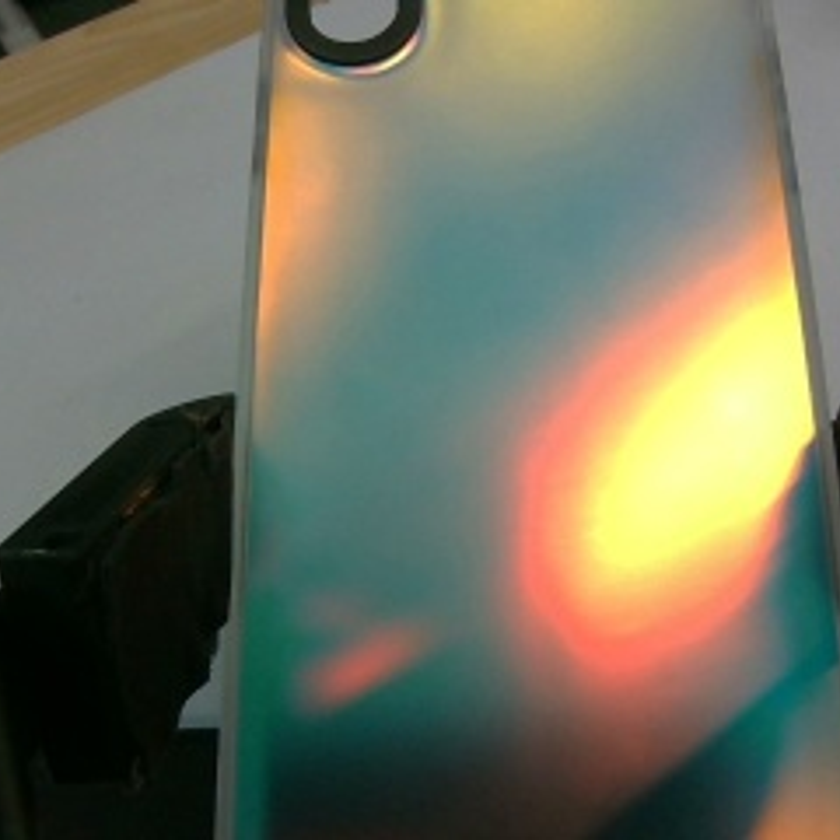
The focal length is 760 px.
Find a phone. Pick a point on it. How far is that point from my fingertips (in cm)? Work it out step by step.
Where the fingertips would meet: pixel (526, 471), depth ≈ 11.4 cm
Phone: pixel (540, 659), depth ≈ 8.3 cm
Ahead = object depth - fingertip depth = 8.3 - 11.4 = -3.1 cm
Right of the fingertips ≈ -0.1 cm
Down from the fingertips ≈ 1.9 cm
Distance = √(ahead² + right² + down²) = √((-3.1)² + (-0.1)² + 1.9²) = 3.6 cm
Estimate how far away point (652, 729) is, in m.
0.08
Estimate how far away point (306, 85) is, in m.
0.10
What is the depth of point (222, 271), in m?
0.24
